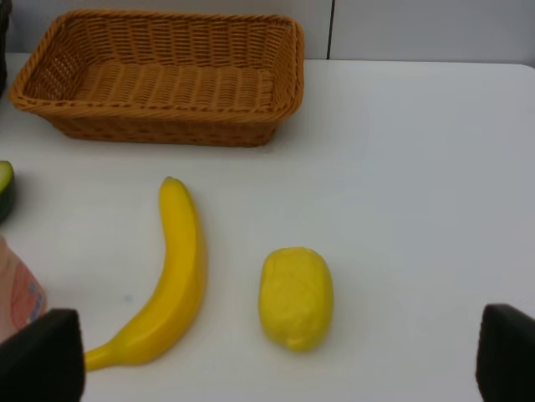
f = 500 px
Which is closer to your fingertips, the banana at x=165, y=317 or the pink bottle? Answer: That would be the banana.
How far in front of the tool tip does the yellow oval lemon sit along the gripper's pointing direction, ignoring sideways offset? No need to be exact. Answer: The yellow oval lemon is 23 cm ahead.
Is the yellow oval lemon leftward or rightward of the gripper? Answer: Should be right.
